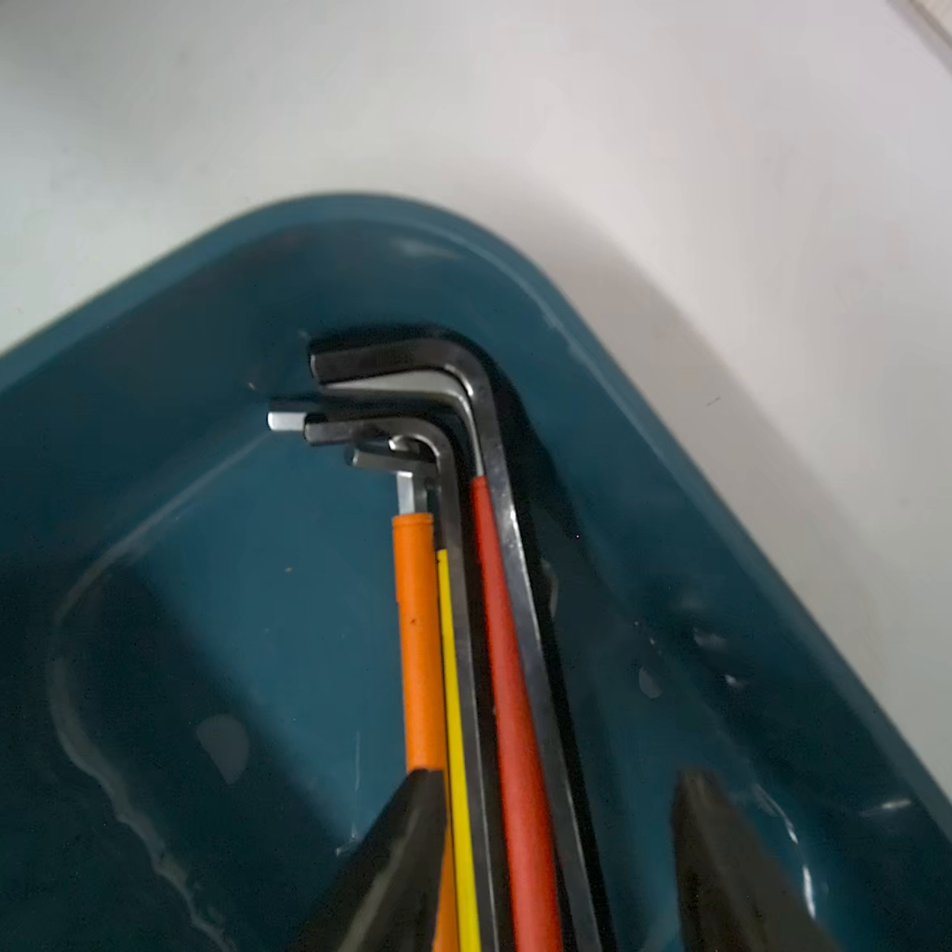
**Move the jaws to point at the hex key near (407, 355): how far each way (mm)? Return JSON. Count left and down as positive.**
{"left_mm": 38, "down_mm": -52}

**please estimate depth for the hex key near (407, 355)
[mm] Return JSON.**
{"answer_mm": 146}

